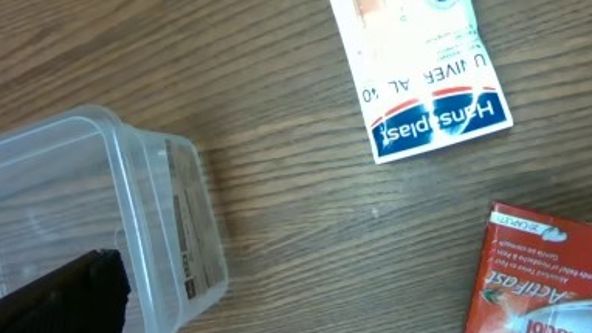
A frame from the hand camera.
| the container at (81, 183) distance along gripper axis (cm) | 22.7 |
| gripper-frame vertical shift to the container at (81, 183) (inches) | down: 5.4 |
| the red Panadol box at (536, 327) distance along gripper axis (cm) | 11.5 |
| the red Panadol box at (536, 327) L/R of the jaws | right |
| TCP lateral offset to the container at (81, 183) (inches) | left: 7.9 |
